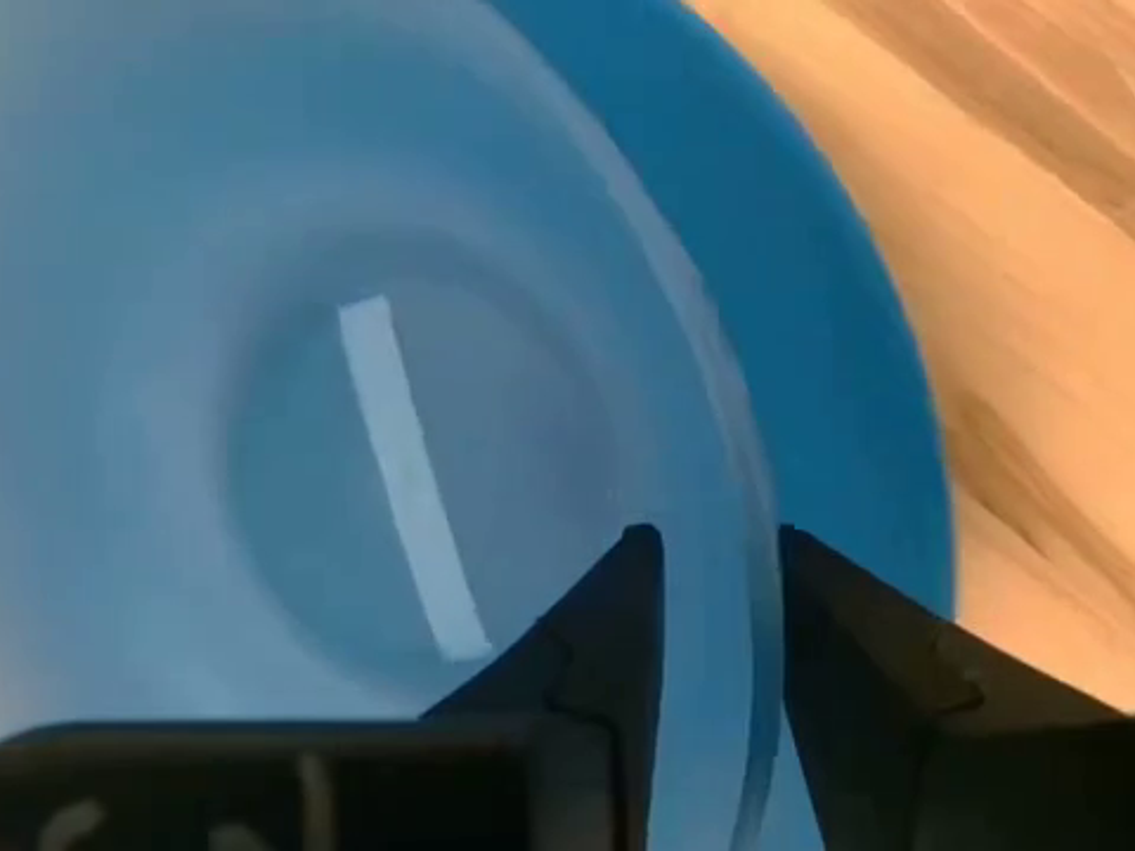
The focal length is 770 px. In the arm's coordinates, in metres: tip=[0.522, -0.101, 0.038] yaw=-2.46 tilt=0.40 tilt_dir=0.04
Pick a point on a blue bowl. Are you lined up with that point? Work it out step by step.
Blue bowl: pixel (388, 294)
Where the gripper would land: (736, 548)
Gap right in the image ≈ -0.062 m
Gap up in the image ≈ 0.041 m
Image right, in the arm's axes = (cos(yaw), sin(yaw)) = (cos(-2.46), sin(-2.46)) = (-0.777, -0.630)
Image up, in the arm's axes = (-sin(yaw), cos(yaw)) = (0.630, -0.777)
Move = gap right * image right + gap up * image up = -0.062 * (-0.777, -0.630) + 0.041 * (0.630, -0.777) = (0.074, 0.007) m
Goal = tip + move = (0.522, -0.101) + (0.074, 0.007) = (0.596, -0.094) m
Distance to move = sqrt(0.074^2 + 0.007^2) = 0.074 m
Lined up (within 0.02 m)? 0.074 >= 0.02, so no
